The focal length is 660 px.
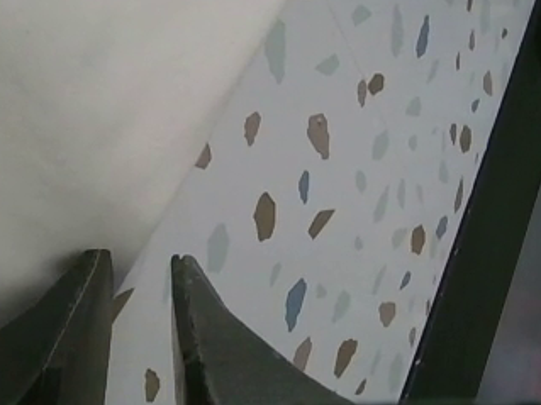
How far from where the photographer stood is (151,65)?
6.12 inches

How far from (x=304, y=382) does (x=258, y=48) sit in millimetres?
129

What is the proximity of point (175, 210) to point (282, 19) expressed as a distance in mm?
70

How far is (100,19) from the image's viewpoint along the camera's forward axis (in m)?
0.139

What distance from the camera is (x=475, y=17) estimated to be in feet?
1.149

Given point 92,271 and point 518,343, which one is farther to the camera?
point 518,343

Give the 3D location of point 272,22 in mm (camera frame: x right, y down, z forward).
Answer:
(0, -54, 197)

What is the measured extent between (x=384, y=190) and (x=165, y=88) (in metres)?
0.149

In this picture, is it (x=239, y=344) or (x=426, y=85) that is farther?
(x=426, y=85)

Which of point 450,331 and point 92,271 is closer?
point 92,271

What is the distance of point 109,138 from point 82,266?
34 millimetres

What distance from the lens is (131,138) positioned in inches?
6.04

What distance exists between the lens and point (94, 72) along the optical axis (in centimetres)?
14.0

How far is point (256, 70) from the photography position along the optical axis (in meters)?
0.194

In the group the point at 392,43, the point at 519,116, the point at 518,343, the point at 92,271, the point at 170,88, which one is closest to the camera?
the point at 92,271

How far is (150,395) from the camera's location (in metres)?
0.180

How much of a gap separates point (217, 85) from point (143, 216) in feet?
0.140

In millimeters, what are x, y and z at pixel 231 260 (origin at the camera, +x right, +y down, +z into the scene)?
(-12, 17, 201)

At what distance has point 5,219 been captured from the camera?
128 mm

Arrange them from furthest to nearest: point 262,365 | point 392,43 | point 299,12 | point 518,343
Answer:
point 518,343 → point 392,43 → point 299,12 → point 262,365

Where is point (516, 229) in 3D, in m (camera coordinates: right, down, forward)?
(0.161, 0.017, 0.467)

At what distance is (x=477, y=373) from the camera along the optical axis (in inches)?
17.43

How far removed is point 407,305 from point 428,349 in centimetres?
4.5
